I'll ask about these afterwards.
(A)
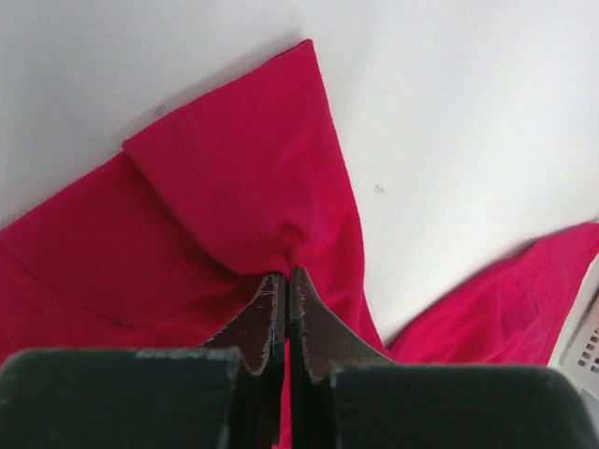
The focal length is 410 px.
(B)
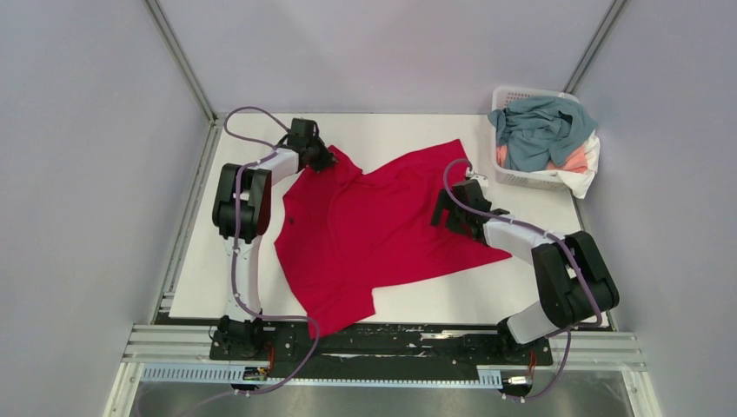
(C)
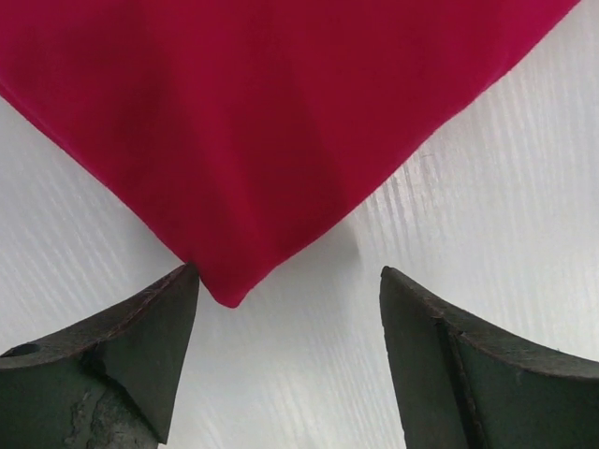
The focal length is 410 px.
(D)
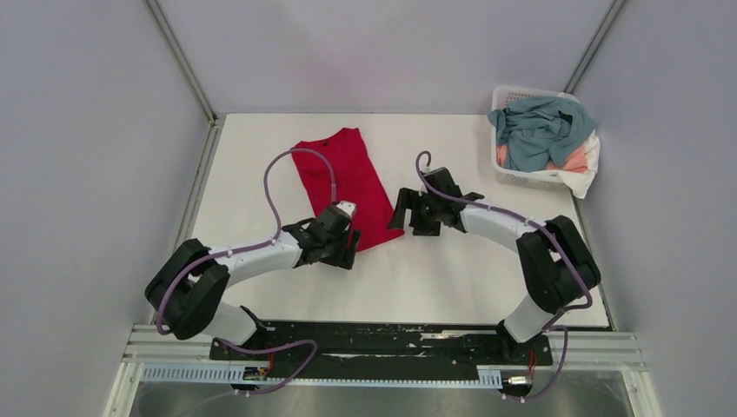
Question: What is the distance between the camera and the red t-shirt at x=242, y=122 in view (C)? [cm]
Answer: Approximately 13.6cm.

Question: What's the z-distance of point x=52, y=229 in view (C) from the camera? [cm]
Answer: Approximately 14.7cm.

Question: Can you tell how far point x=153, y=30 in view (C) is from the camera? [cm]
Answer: Approximately 12.3cm.

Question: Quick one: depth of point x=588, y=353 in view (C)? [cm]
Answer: Approximately 20.0cm.

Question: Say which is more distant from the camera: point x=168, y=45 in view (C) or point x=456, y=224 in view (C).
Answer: Point x=456, y=224 in view (C).

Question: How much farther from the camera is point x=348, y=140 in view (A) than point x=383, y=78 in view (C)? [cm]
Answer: 3.2cm.

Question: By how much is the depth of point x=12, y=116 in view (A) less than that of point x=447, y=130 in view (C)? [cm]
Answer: 5.7cm.

